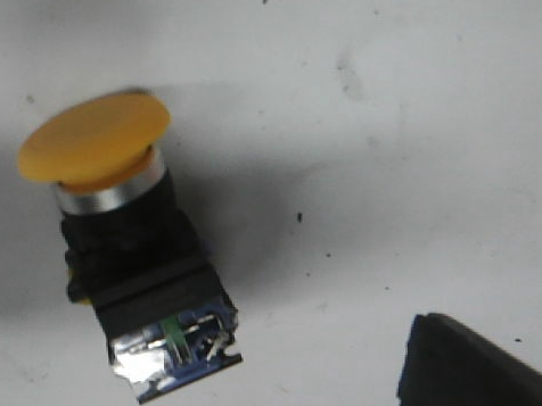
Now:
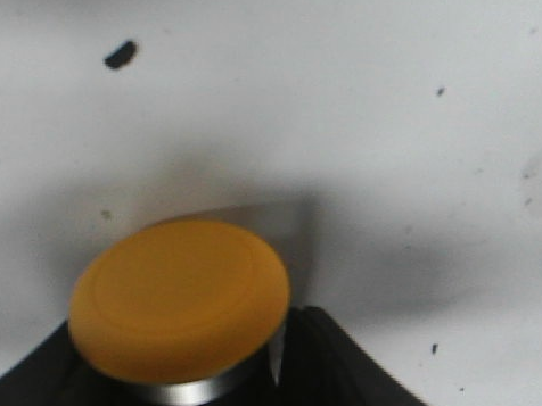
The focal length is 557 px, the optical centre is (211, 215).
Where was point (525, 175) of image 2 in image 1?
[339, 67]
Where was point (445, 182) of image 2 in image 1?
[282, 73]
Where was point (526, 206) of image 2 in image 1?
[345, 92]
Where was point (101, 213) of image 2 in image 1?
[27, 98]
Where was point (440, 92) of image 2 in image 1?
[264, 1]
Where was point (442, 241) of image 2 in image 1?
[288, 122]
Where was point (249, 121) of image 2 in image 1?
[132, 23]
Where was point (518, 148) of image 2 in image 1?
[330, 45]
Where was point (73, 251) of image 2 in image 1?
[6, 133]
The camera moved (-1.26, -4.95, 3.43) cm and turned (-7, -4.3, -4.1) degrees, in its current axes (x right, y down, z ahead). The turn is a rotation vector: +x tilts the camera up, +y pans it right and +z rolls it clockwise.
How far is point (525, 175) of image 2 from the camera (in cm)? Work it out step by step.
Same point in image 1: (339, 67)
Lens distortion: small
Corrected for the turn = (339, 67) rotated by (7, 4.3, 4.1) degrees = (404, -1)
Shift in y = -1 - 175 = -176 px
Pixels from centre = -1 - 215 = -216 px
Depth = (focal length * move down - pixels from centre * move ahead) / shift = (557 * (-4.95) - (-216) * 3.43) / (-176) = (-2757.15 - (-740.88)) / (-176) = -2016.27 / (-176) = 11.5 cm
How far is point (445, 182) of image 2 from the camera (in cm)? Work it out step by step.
Same point in image 1: (282, 73)
Lens distortion: small
Corrected for the turn = (282, 73) rotated by (7, 4.3, 4.1) degrees = (342, 3)
Shift in y = 3 - 182 = -179 px
Pixels from centre = 3 - 215 = -212 px
Depth = (focal length * move down - pixels from centre * move ahead) / shift = (557 * (-4.95) - (-212) * 3.43) / (-179) = (-2757.15 - (-727.16)) / (-179) = -2029.99 / (-179) = 11.3 cm
